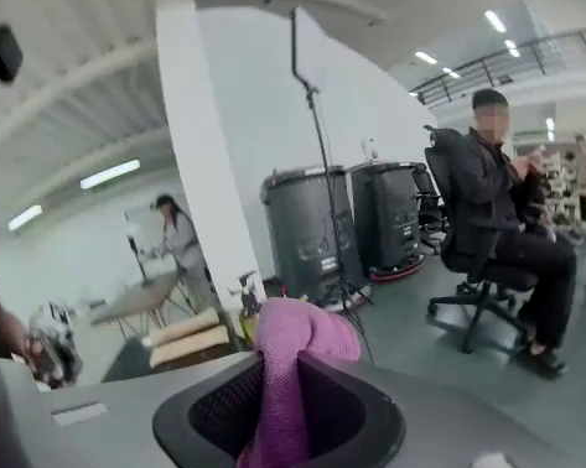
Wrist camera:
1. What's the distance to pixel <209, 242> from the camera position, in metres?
0.84
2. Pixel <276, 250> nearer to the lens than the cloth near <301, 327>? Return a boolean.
false
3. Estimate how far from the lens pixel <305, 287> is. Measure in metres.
1.20
